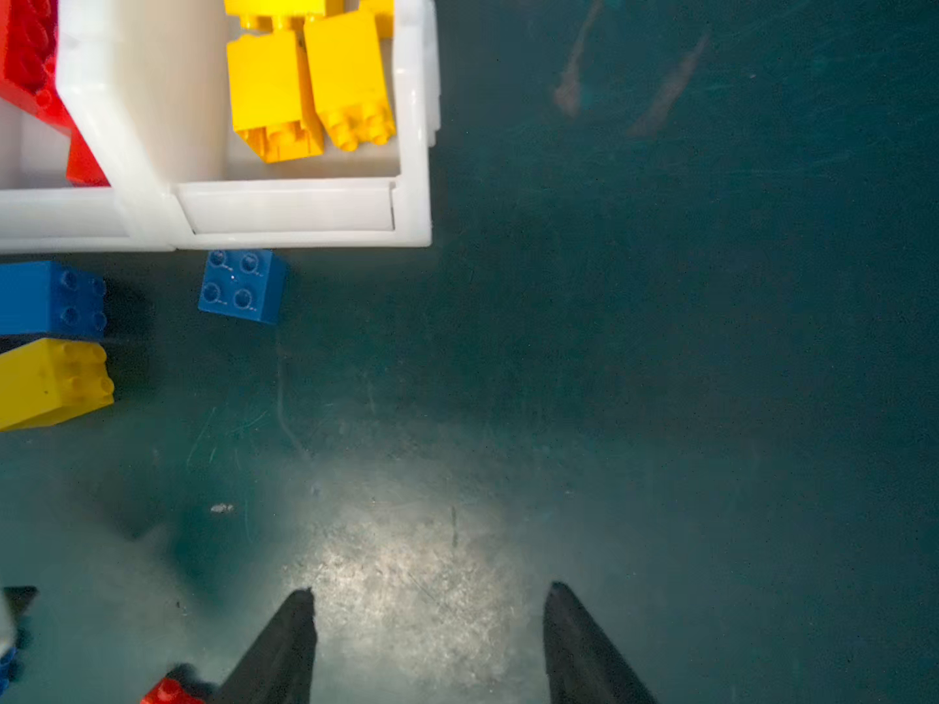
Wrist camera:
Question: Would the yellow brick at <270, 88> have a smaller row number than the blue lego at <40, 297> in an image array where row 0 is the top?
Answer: yes

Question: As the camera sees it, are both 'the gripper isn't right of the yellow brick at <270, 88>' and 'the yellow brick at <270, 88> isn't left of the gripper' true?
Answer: no

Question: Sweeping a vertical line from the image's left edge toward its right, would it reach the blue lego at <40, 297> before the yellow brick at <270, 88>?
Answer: yes

